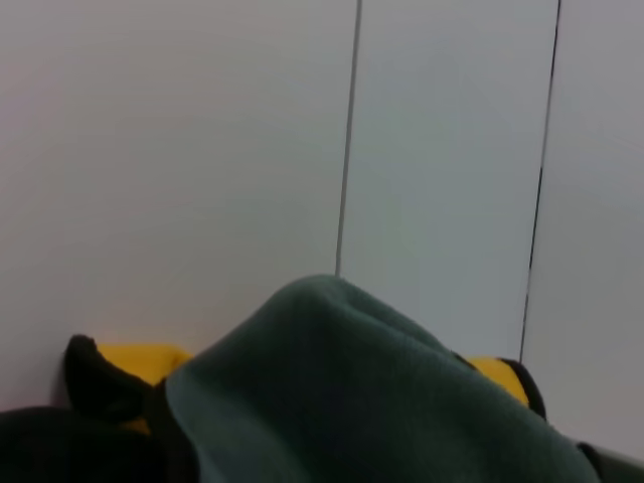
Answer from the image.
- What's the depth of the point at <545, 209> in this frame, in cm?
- about 71 centimetres
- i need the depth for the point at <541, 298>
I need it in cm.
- about 72 centimetres
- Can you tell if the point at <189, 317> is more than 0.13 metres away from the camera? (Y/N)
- Y
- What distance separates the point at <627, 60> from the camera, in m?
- about 0.67 metres
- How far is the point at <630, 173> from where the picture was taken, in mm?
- about 678 millimetres
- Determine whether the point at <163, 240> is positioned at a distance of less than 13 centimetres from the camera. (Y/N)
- N
